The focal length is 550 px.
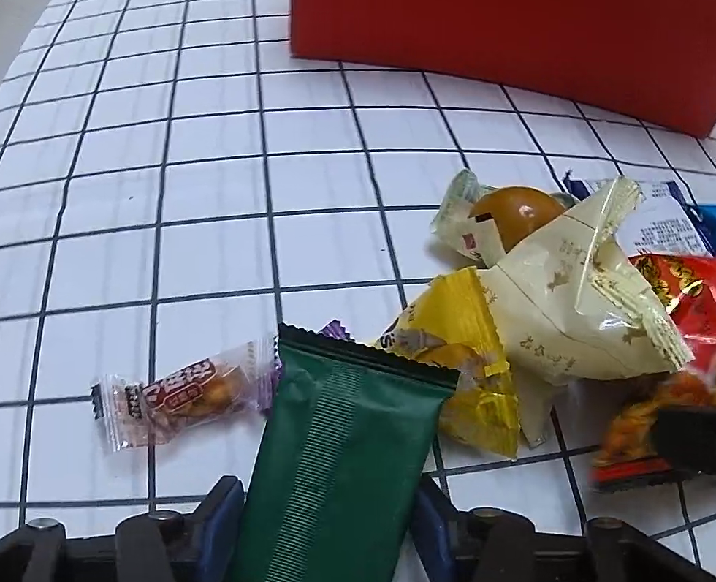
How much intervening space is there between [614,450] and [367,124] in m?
0.194

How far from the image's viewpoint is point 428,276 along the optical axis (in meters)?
0.220

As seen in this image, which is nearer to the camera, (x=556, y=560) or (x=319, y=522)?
(x=556, y=560)

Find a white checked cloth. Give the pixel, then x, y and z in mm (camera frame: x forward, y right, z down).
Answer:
(155, 164), at (245, -95, -62)

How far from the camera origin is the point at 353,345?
150 mm

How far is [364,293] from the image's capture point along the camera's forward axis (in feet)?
0.696

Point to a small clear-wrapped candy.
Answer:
(177, 398)

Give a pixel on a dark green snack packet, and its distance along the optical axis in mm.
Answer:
[338, 478], 137 mm

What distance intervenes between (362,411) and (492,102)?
8.86 inches

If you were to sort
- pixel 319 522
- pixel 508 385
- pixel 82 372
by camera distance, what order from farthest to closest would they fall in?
pixel 82 372 → pixel 508 385 → pixel 319 522

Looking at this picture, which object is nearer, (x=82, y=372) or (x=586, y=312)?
(x=586, y=312)

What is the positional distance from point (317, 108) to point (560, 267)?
0.556ft

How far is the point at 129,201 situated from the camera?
0.753ft

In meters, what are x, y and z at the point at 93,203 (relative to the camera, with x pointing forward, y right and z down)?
(0.227, -0.119, -0.043)

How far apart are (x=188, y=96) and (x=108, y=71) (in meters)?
0.067

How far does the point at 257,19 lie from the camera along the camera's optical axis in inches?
13.22

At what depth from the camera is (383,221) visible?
0.235 metres

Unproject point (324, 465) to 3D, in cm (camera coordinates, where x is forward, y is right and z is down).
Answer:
(13.8, -0.9, 4.5)

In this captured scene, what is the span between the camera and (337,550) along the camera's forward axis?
13.0cm

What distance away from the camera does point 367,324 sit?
0.204m
